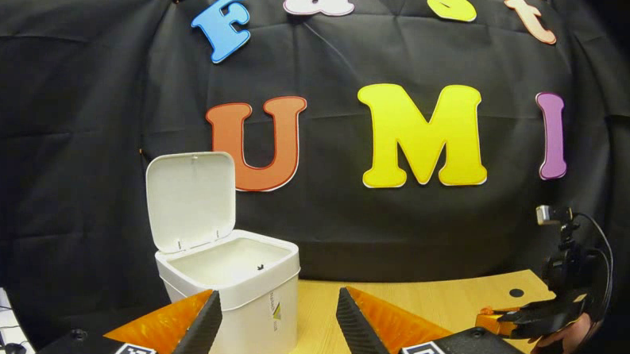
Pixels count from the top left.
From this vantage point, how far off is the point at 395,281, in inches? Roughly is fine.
27 in
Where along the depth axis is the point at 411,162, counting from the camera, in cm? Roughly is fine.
61 cm
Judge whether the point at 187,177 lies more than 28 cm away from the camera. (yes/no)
yes
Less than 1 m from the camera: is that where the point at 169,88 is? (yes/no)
yes
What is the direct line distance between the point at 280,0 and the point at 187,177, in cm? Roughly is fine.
73 cm
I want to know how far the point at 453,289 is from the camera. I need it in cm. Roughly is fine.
59 cm
